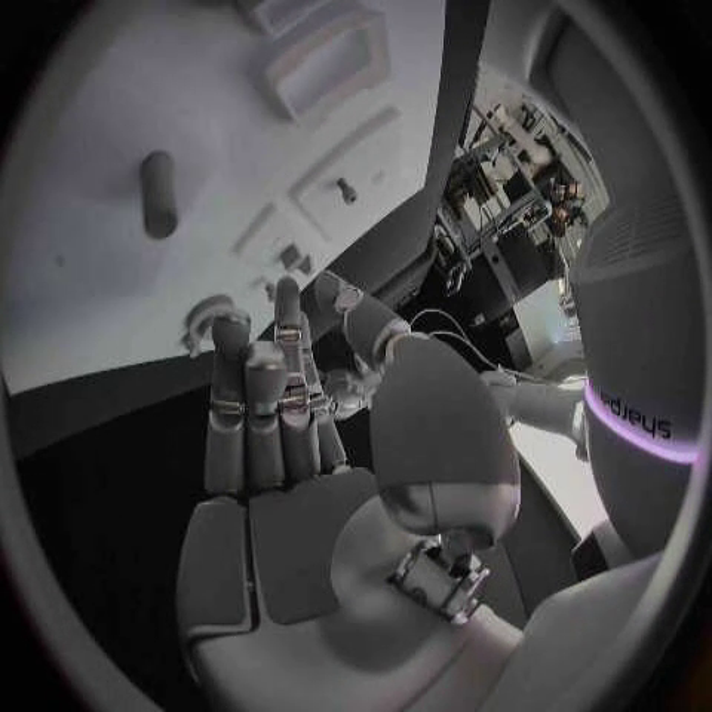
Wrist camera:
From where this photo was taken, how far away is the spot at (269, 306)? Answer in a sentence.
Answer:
The depth is 11.7 inches.
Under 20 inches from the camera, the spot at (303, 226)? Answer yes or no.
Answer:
yes
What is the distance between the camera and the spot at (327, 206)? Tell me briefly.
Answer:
Around 7.3 inches.
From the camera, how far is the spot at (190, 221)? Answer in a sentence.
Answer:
The spot at (190, 221) sits about 3.9 inches away.
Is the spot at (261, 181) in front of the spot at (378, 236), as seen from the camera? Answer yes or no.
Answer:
yes
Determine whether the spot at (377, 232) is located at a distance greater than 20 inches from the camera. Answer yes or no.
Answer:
no
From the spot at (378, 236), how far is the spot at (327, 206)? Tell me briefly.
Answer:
Straight line: 7.1 inches.
